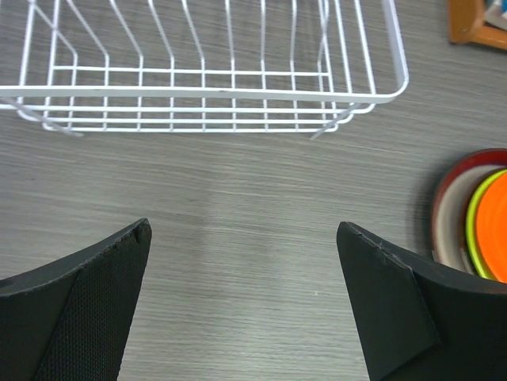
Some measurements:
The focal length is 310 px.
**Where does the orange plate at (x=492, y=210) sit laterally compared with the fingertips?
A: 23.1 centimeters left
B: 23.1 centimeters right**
B

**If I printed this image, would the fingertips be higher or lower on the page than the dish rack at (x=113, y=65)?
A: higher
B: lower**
B

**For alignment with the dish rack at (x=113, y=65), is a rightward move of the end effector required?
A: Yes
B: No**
B

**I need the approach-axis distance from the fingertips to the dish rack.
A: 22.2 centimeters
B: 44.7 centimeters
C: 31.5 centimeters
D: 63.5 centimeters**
A

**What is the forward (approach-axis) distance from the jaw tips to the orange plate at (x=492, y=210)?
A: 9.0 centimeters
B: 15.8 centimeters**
A

